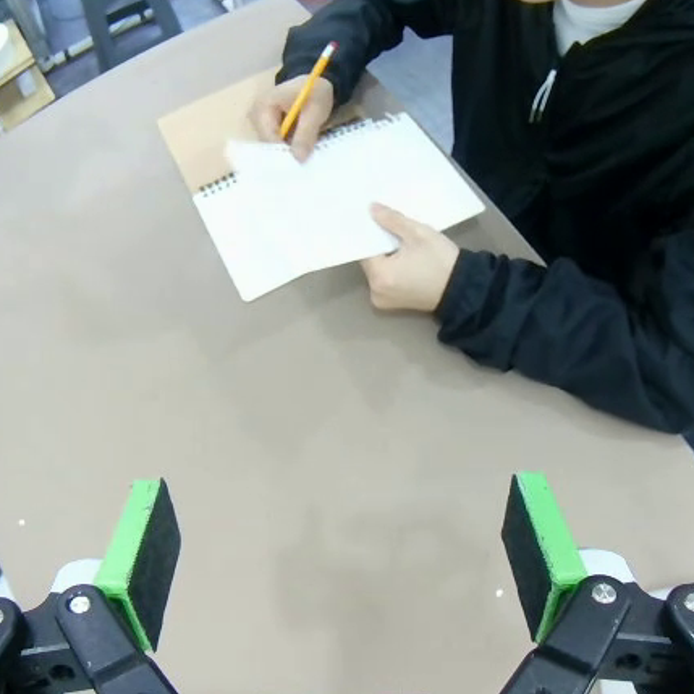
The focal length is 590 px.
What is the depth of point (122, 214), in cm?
56.6
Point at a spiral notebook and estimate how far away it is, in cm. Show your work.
Pixel: (285, 217)
Endpoints: (209, 231), (440, 152)
Size in the image = √((440 - 209)² + (231 - 152)²) = 244 px
Actual size ≈ 25.2 cm
Distance from the camera = focal length × actual size / size in the image = 590 × 25.2 / 244 = 60.9 cm
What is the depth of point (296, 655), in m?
0.419
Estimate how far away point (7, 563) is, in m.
0.434
